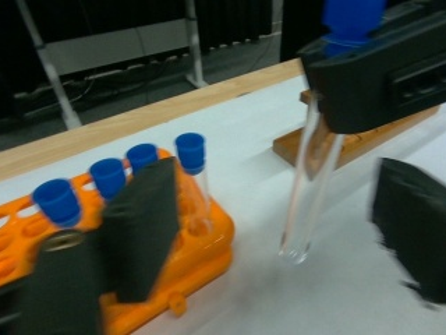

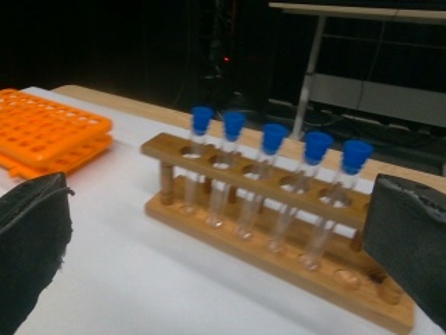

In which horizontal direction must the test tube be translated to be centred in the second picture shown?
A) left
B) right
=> A
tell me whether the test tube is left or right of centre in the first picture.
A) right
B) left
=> A
